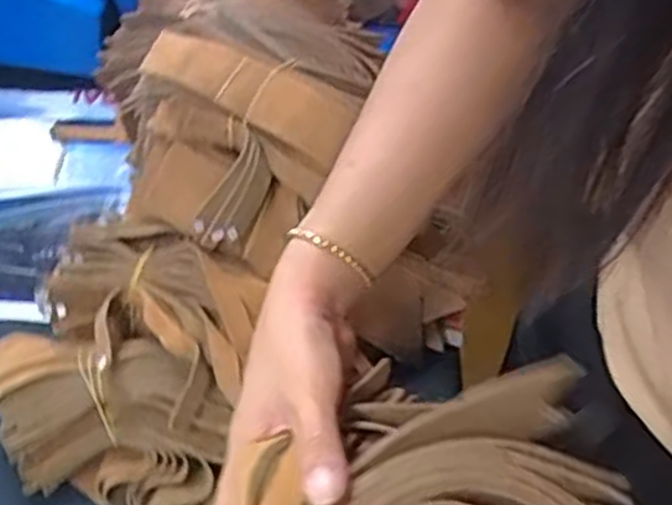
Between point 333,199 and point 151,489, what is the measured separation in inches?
9.52

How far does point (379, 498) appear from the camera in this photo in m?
0.358

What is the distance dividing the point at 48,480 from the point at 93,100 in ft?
1.380

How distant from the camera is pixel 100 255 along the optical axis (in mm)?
537

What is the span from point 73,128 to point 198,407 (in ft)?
1.262

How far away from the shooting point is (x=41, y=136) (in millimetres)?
768

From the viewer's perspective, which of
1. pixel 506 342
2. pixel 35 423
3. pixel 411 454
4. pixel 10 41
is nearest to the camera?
pixel 411 454

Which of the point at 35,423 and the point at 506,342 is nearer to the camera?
the point at 35,423

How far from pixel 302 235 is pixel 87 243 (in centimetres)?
18.9

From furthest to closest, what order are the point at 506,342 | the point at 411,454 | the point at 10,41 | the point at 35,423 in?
the point at 10,41 → the point at 506,342 → the point at 35,423 → the point at 411,454

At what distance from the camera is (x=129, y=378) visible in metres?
0.516

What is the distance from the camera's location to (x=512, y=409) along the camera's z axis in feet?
1.374

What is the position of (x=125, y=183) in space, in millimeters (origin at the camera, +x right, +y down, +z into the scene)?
(-195, -64, 729)

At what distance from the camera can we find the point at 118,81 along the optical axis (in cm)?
62.0

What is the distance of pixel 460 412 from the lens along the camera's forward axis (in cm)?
41.1

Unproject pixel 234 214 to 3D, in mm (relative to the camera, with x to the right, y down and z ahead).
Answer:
(-69, -25, 542)

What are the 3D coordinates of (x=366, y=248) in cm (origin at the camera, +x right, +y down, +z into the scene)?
(1.4, -0.2, 43.0)

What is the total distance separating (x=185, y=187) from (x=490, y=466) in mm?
290

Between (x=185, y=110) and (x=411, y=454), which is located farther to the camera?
(x=185, y=110)

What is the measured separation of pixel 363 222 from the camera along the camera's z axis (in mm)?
425

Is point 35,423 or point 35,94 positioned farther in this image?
point 35,94

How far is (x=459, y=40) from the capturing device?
432 millimetres
